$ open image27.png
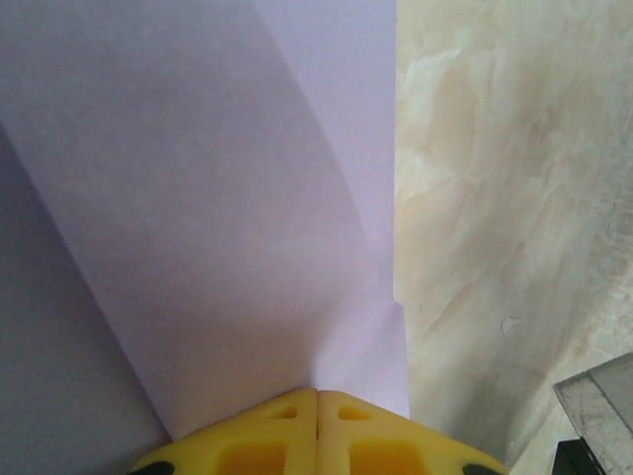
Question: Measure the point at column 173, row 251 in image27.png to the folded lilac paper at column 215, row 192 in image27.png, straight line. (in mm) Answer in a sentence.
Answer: Between the point at column 173, row 251 in image27.png and the folded lilac paper at column 215, row 192 in image27.png, the distance is 10 mm.

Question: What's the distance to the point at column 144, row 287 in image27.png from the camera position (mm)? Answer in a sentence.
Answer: The camera sees the point at column 144, row 287 in image27.png at a depth of 63 mm.

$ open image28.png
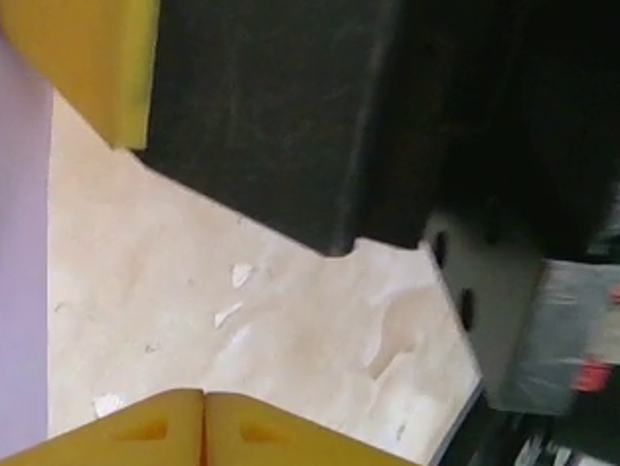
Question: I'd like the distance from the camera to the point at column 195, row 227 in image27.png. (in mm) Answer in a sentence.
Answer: Relative to the camera, the point at column 195, row 227 in image27.png sits at a depth of 67 mm.

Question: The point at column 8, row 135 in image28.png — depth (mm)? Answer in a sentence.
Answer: The scene depth at the point at column 8, row 135 in image28.png is 130 mm.

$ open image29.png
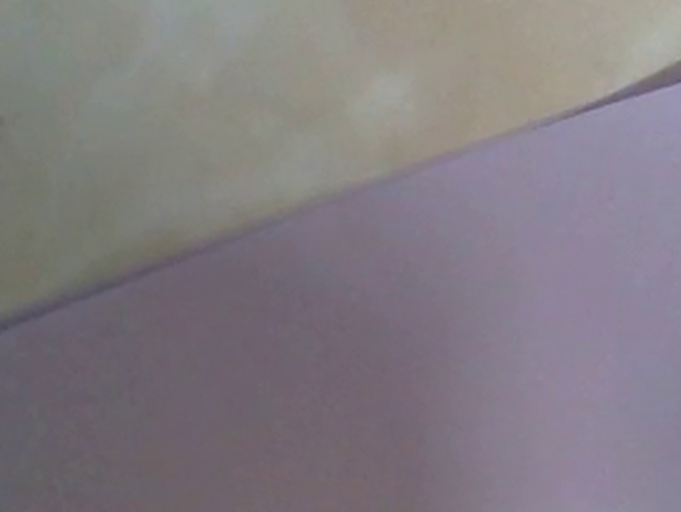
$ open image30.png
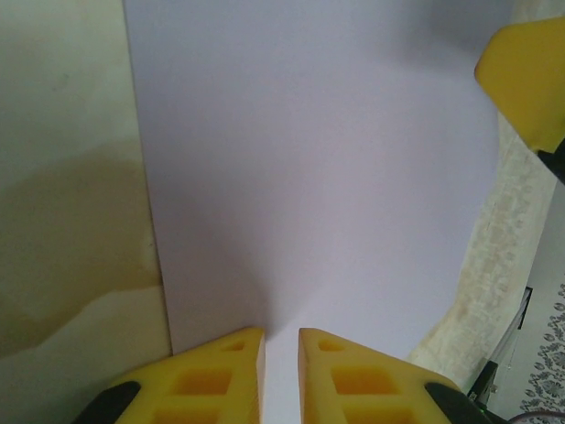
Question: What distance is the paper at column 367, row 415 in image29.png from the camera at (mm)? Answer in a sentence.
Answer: Looking through the camera, the paper at column 367, row 415 in image29.png is about 78 mm away.

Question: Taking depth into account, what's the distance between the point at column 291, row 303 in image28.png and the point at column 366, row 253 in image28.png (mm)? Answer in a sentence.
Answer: A string stretched from the point at column 291, row 303 in image28.png to the point at column 366, row 253 in image28.png would measure 40 mm.

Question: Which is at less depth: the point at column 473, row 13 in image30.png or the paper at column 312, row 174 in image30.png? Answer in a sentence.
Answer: From the camera's viewpoint, the closer of the point at column 473, row 13 in image30.png and the paper at column 312, row 174 in image30.png is the paper at column 312, row 174 in image30.png.

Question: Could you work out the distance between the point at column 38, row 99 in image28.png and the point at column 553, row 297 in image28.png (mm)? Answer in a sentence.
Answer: distance from the point at column 38, row 99 in image28.png to the point at column 553, row 297 in image28.png is roughly 91 mm

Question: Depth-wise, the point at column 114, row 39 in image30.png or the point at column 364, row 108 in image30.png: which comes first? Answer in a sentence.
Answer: Looking at the point at column 114, row 39 in image30.png and the point at column 364, row 108 in image30.png, what sits nearer the lens is the point at column 114, row 39 in image30.png.

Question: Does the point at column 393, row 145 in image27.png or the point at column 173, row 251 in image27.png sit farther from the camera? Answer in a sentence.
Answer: Looking at the point at column 393, row 145 in image27.png and the point at column 173, row 251 in image27.png, the one further back is the point at column 393, row 145 in image27.png.

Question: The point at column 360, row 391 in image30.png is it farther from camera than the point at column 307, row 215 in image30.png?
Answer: nope

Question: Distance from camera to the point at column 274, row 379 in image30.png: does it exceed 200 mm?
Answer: nope

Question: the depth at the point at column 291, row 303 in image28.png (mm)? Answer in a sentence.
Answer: Looking through the camera, the point at column 291, row 303 in image28.png is about 218 mm away.

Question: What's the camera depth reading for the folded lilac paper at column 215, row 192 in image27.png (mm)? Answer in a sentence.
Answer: The folded lilac paper at column 215, row 192 in image27.png sits 68 mm from the camera.

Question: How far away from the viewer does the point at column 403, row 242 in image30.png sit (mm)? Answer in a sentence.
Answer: Judging by eye, the point at column 403, row 242 in image30.png is 151 mm from the camera.

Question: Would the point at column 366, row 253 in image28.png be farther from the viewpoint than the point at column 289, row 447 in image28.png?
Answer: yep

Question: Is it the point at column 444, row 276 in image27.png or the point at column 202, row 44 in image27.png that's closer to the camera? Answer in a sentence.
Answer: Of the two, the point at column 444, row 276 in image27.png and the point at column 202, row 44 in image27.png, the one nearest the camera is the point at column 202, row 44 in image27.png.

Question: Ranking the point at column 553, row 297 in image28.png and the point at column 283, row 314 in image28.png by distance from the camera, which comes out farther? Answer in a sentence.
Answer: Out of the point at column 553, row 297 in image28.png and the point at column 283, row 314 in image28.png, the one further from the camera is the point at column 283, row 314 in image28.png.

